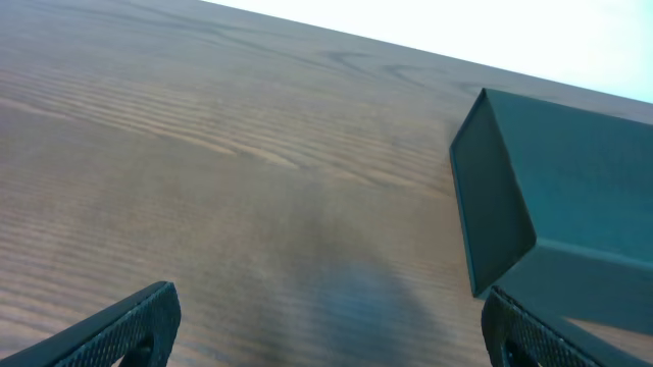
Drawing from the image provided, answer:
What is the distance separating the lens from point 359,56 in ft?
1.674

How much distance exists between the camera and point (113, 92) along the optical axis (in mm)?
350

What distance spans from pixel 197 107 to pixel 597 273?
0.374 meters

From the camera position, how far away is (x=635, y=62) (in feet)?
1.851

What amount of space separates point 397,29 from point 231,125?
0.384 m

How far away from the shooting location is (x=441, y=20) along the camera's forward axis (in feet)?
1.846

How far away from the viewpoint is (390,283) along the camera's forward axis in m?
0.252

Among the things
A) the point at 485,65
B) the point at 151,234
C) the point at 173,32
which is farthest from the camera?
the point at 485,65

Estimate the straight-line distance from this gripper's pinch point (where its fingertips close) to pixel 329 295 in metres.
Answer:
0.149

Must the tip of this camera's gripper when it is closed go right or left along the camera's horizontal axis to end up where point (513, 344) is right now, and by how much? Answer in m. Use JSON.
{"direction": "right", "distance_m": 0.046}

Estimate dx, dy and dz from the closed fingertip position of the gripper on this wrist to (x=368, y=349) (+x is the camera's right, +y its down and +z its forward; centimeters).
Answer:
(2.7, 7.5, 12.1)

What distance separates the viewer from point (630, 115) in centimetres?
54.0

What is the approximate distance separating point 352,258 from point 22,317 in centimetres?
21.1

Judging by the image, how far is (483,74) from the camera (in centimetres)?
54.4

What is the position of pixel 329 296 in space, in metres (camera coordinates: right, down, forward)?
(0.000, 0.080, 0.236)

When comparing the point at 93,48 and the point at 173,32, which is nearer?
the point at 93,48

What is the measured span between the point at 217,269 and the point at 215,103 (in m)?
0.205

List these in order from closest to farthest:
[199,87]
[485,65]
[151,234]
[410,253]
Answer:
[151,234] < [410,253] < [199,87] < [485,65]

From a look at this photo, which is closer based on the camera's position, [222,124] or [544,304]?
[544,304]

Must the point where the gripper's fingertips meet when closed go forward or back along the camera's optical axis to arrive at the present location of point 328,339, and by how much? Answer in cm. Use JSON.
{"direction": "forward", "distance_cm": 12.1}

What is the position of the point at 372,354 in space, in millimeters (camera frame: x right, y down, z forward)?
(28, 111, 215)

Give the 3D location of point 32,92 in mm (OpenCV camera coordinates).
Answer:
(-297, -92, 328)

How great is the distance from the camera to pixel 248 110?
0.367m

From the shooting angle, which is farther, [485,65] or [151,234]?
[485,65]

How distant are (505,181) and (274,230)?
0.597 feet

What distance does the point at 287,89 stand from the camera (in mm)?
413

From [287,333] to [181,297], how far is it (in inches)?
2.93
